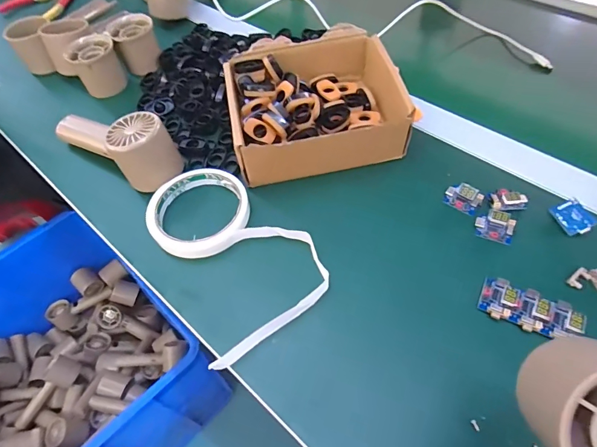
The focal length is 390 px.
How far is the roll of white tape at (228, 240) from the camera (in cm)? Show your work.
Edge pixels: (181, 173), (257, 345)
Real size ≈ 16.5 cm
Size in pixels = √((257 - 181)² + (345 - 173)²) = 188 px
Depth = focal length × real size / size in pixels = 390 × 16.5 / 188 = 34.2 cm
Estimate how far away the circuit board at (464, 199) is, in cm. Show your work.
Edge pixels: (446, 189), (480, 206)
Real size ≈ 3.4 cm
Size in pixels = √((480 - 446)² + (206 - 189)²) = 38 px
Depth = focal length × real size / size in pixels = 390 × 3.4 / 38 = 34.9 cm
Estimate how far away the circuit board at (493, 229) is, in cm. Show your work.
Edge pixels: (475, 219), (514, 231)
Real size ≈ 3.5 cm
Size in pixels = √((514 - 475)² + (231 - 219)²) = 41 px
Depth = focal length × real size / size in pixels = 390 × 3.5 / 41 = 33.3 cm
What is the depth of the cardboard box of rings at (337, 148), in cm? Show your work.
Edge pixels: (232, 142), (415, 106)
Real size ≈ 19.3 cm
Size in pixels = √((415 - 232)² + (142 - 106)²) = 187 px
Depth = focal length × real size / size in pixels = 390 × 19.3 / 187 = 40.3 cm
